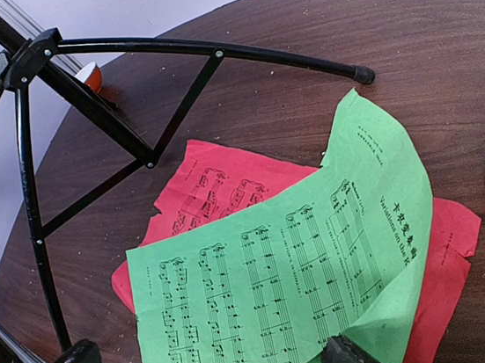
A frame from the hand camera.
### Which of the black metal tripod music stand at pixel <28, 55> and the red paper page at pixel <219, 180> is the closer one to the gripper's fingertips?
The red paper page.

### Which is it in the photo: is the green page at pixel <243, 296> to the left or to the right of the black metal tripod music stand at pixel <28, 55>?
Right.

### For reaching the red paper page at pixel <219, 180>, does the green page at pixel <243, 296> go up or down in the picture?
Up.

### Determine whether a 5.4 centimetres forward translation of the gripper moves the fingertips beyond the point level with the green page at pixel <243, 296>.
No.

